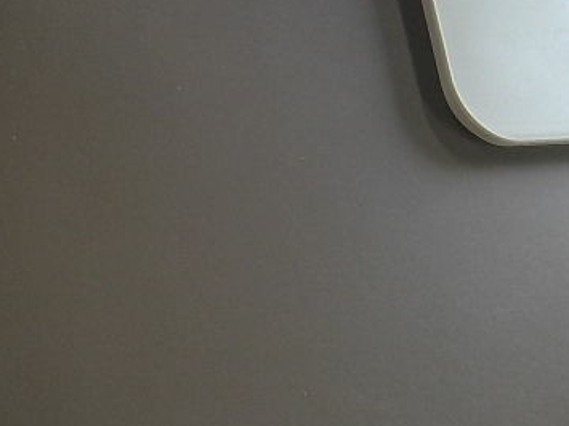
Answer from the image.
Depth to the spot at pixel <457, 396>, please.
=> 339 millimetres
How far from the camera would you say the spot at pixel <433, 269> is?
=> 354 millimetres
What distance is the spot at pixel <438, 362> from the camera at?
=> 340 millimetres
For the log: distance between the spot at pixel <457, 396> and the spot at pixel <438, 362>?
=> 17 millimetres
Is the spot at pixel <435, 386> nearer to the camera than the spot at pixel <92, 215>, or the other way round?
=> the spot at pixel <92, 215>
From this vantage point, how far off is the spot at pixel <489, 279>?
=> 367 millimetres
